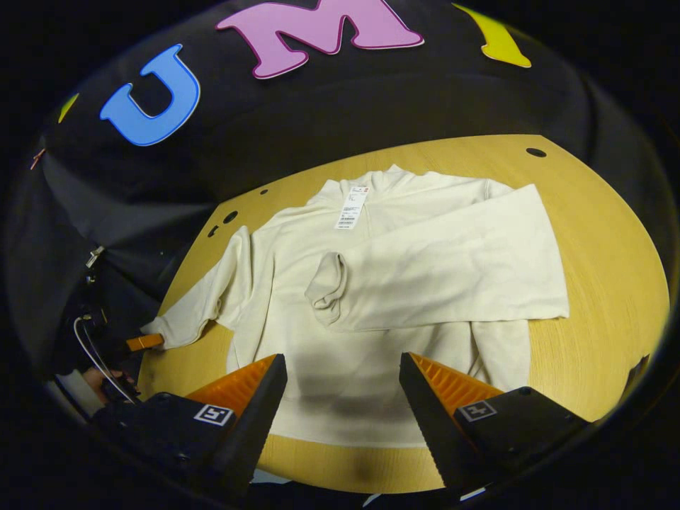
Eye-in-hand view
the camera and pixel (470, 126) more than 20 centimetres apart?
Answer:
Yes
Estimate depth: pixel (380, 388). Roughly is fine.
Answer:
~18 centimetres
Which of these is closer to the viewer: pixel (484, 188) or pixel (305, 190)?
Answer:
Pixel (484, 188)
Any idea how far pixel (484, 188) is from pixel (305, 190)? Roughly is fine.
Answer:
~39 centimetres
